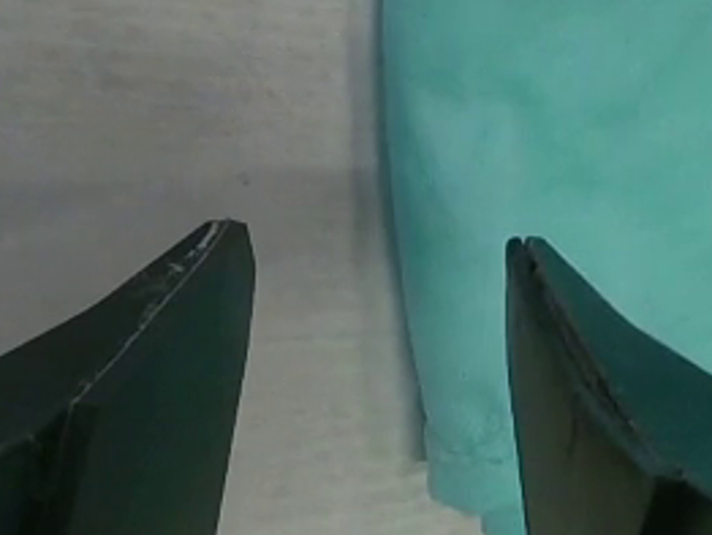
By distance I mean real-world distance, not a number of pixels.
Q1. What's the spatial distance between the spot at column 675, row 180 and the spot at column 599, row 365?
A1. approximately 11.3 cm

Q2. What's the depth of the spot at column 536, row 58 in this frame?
A2. approximately 17.6 cm

Q3. How far from the camera would you say the spot at column 599, row 365 is?
A3. approximately 9.6 cm

Q4. What distance is the spot at column 286, row 50 from the camera at?
A4. approximately 16.4 cm

Q5. Tell me which of the spot at column 596, row 530 and the spot at column 667, row 169 is more distant from the lens.
A5. the spot at column 667, row 169

Q6. how far is it the spot at column 667, row 169 to the spot at column 596, row 530
A6. approximately 13.1 cm

